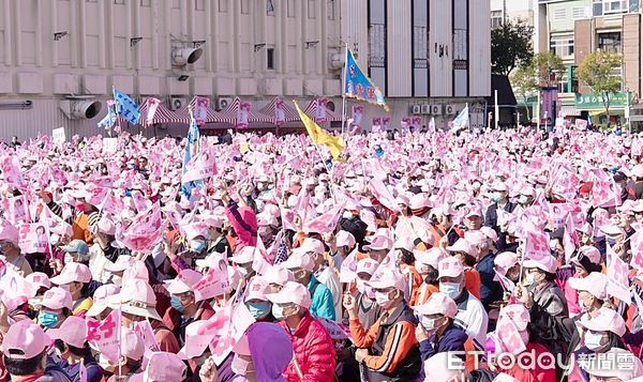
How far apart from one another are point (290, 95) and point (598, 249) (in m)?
40.4

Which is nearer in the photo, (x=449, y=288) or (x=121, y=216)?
(x=449, y=288)

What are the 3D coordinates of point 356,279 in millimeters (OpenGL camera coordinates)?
(262, -669, -8562)

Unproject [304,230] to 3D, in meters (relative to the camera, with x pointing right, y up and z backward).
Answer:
(-0.16, -0.39, -11.18)

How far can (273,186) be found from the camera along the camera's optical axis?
17250 mm

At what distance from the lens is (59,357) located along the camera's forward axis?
677 centimetres

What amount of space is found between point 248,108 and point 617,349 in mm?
41442

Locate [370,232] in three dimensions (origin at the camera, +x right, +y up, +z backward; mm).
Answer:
(519, -445, -12125)

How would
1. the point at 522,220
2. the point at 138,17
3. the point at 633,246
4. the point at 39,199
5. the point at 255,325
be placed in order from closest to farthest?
the point at 255,325, the point at 633,246, the point at 522,220, the point at 39,199, the point at 138,17

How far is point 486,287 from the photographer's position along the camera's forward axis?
374 inches

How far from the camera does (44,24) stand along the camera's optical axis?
40.4 meters

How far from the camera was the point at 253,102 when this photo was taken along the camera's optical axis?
49156mm

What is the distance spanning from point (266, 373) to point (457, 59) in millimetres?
54260

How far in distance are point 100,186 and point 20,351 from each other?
9.95m

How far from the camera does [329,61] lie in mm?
51969

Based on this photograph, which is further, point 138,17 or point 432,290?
point 138,17

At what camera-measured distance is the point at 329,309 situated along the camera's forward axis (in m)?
8.42

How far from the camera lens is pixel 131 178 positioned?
695 inches

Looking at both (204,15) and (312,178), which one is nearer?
(312,178)

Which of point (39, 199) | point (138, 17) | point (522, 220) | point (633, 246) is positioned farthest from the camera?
point (138, 17)

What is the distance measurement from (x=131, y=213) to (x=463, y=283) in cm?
568

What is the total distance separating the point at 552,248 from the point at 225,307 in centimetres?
485

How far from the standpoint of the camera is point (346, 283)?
9.14 m
